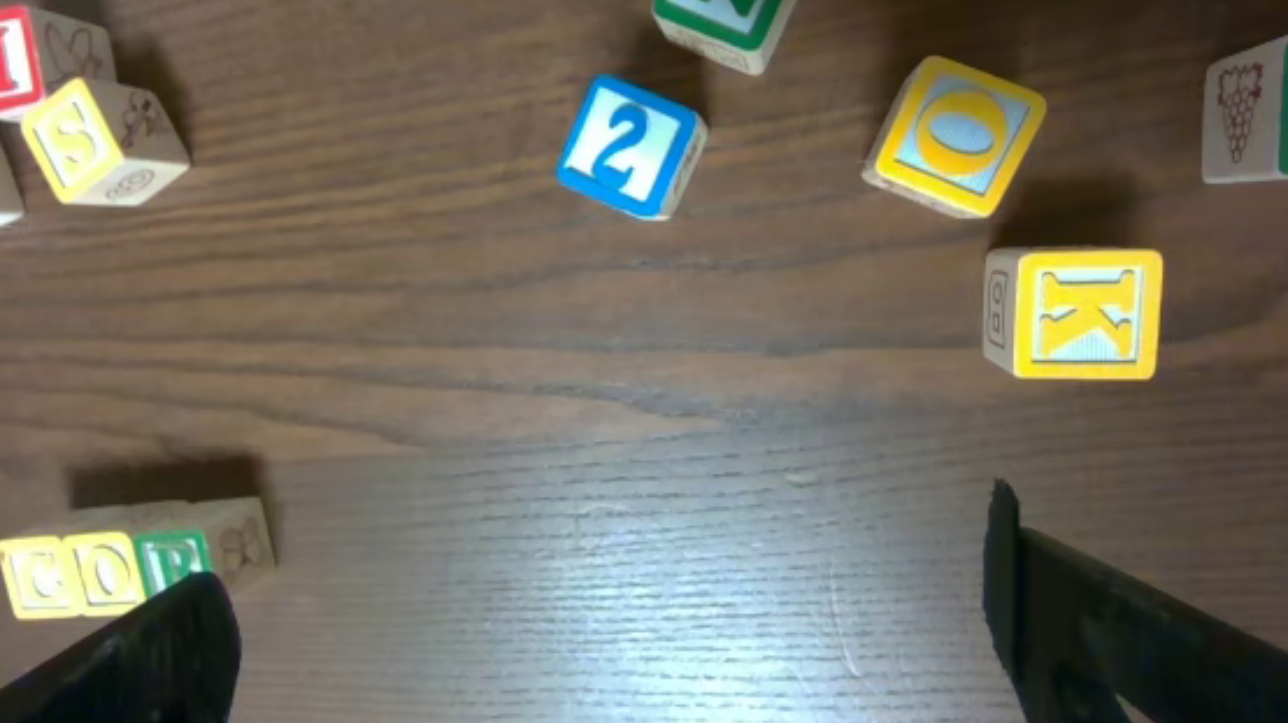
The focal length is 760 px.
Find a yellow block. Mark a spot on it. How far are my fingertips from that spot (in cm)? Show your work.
Where the fingertips would meet: at (586, 617), depth ~ 9.5 cm
Yellow block: at (66, 131), depth ~ 23.5 cm
Forward = object depth - fingertip depth = 23.5 - 9.5 = 14.0 cm
Right of the fingertips ~ -16.4 cm
Down from the fingertips ~ -10.1 cm
Straight-line distance = sqrt(forward**2 + right**2 + down**2) = sqrt(14.0**2 + (-16.4)**2 + (-10.1)**2) = 23.8 cm
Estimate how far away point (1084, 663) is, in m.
0.08
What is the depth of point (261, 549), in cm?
27.1
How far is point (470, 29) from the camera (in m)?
0.23
